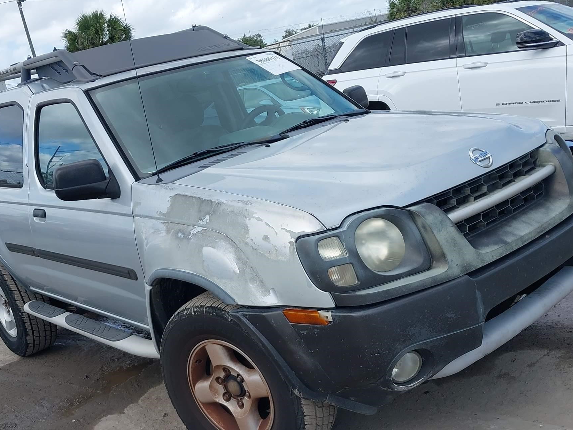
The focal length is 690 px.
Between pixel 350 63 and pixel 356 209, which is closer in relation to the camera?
pixel 356 209

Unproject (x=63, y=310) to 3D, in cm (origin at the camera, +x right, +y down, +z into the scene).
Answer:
(-150, 64, 455)

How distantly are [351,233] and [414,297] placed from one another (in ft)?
1.08

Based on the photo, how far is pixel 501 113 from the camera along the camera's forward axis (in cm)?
774

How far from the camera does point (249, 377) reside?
9.51 feet

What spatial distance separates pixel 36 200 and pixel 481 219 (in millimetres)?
2650

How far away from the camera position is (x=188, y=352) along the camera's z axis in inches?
121

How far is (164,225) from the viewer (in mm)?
3119

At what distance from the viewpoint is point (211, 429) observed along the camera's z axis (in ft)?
10.3

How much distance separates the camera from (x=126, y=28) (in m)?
23.5

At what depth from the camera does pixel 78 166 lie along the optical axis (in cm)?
326

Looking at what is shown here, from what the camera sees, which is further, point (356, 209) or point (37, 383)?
point (37, 383)

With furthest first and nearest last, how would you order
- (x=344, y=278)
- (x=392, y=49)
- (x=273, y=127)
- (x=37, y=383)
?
1. (x=392, y=49)
2. (x=37, y=383)
3. (x=273, y=127)
4. (x=344, y=278)

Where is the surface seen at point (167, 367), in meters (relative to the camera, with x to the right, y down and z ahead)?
(-0.55, 0.71, 3.16)

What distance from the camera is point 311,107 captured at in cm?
418

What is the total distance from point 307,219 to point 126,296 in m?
1.49

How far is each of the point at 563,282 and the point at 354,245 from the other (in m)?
1.18

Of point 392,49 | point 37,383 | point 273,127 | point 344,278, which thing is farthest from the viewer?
point 392,49

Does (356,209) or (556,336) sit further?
(556,336)

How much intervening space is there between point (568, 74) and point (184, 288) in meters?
5.48

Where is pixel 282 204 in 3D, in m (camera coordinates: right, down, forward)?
(-0.01, -0.04, 2.68)

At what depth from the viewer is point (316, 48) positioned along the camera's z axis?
71.5 feet

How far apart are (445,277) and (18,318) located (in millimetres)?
3537
